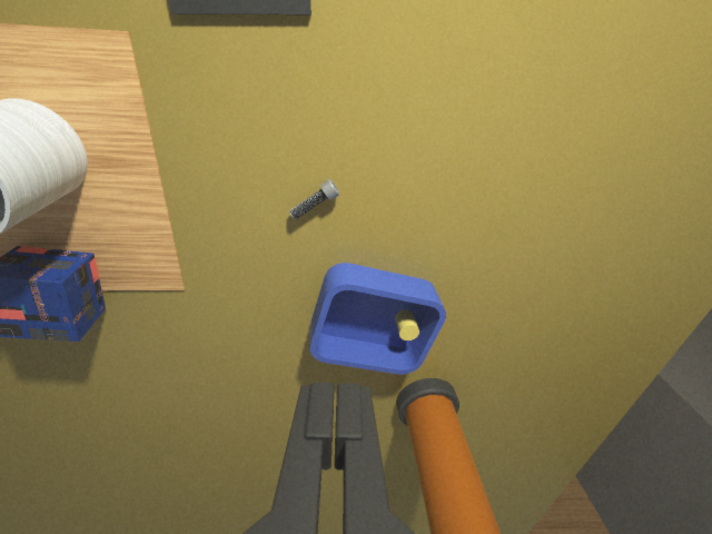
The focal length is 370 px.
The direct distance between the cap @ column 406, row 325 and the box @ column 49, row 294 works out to 35.9 cm.
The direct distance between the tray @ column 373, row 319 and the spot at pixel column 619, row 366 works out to 39.1 cm.
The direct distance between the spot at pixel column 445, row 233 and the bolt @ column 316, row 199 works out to 15.0 cm.
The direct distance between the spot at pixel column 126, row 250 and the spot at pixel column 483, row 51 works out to 39.8 cm.
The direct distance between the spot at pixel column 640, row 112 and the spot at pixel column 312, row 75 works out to 32.0 cm.
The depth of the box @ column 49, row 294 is 34.6 cm.
